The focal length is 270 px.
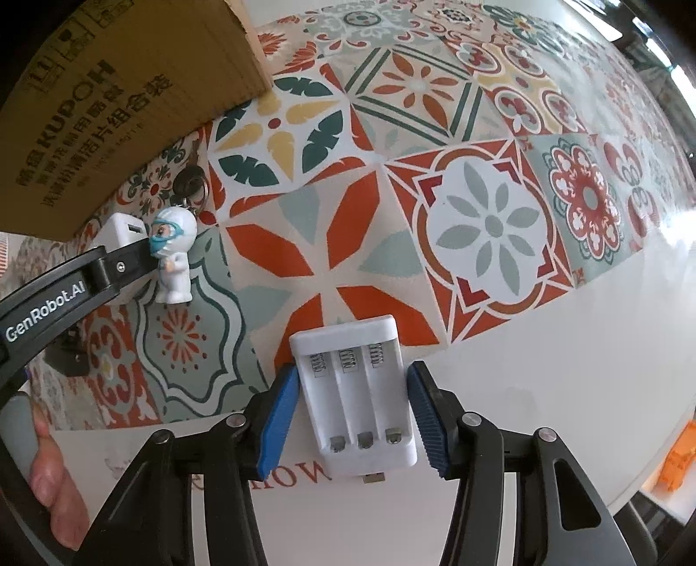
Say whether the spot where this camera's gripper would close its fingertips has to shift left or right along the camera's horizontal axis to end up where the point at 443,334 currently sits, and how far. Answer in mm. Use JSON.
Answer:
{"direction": "right", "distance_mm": 43}

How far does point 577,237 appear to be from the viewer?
11.8 cm

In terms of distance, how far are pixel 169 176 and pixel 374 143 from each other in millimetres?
131

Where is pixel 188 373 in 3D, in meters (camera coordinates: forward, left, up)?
(0.131, 0.095, -0.043)

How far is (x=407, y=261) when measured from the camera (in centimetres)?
12.4

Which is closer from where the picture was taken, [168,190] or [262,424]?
[262,424]

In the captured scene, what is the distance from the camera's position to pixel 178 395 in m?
0.132

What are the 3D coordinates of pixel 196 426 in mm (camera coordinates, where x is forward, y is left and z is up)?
(132, 96, -78)

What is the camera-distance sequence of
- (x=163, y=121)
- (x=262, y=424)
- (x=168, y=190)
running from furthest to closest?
(x=168, y=190), (x=163, y=121), (x=262, y=424)

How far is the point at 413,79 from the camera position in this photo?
123 millimetres

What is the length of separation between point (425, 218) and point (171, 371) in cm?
16.8

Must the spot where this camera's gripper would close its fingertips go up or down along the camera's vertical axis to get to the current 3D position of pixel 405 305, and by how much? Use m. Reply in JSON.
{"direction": "up", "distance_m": 0.034}

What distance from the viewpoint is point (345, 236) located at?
0.413 ft

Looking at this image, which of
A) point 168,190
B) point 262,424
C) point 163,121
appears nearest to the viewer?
point 262,424

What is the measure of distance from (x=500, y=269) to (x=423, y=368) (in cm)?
6.5

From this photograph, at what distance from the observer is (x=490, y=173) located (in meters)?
0.121

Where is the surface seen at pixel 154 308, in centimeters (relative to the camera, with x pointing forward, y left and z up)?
(13.2, 12.1, -0.5)

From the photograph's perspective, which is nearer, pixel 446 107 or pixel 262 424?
pixel 262 424

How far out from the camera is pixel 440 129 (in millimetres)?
123

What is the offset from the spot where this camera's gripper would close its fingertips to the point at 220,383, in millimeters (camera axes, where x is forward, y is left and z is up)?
(1, 73, -10)

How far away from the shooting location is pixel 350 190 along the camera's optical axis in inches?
4.94

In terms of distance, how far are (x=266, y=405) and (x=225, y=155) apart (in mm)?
137

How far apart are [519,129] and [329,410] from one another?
19.8cm

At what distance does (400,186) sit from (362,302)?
0.061 m

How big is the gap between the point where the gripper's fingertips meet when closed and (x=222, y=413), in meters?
0.080

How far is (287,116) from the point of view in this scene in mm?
127

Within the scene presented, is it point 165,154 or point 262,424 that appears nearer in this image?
point 262,424
